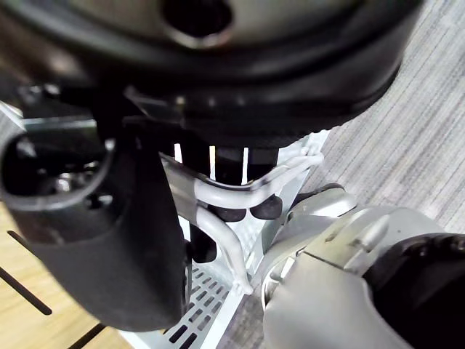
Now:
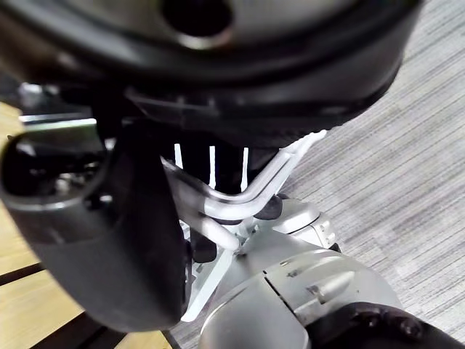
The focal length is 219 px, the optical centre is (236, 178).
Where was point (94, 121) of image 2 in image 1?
moved
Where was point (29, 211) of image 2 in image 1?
on the gripper
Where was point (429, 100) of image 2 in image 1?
hidden
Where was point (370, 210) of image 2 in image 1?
[370, 174]
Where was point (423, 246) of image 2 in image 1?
[436, 188]
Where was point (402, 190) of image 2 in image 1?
[393, 144]
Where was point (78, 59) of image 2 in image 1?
on the gripper
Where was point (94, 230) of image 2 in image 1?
on the gripper
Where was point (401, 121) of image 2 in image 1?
hidden
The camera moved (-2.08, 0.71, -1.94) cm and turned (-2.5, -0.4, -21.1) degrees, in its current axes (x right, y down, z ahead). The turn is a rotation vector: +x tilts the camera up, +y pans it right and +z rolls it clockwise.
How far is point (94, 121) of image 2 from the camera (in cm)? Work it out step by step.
Match in image 1: it moved, so can't triangulate
Depth by eye ≈ 4.7 cm
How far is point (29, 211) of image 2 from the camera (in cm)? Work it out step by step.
Match in image 1: it moves with the camera, so can't triangulate
Depth by eye ≈ 3.8 cm
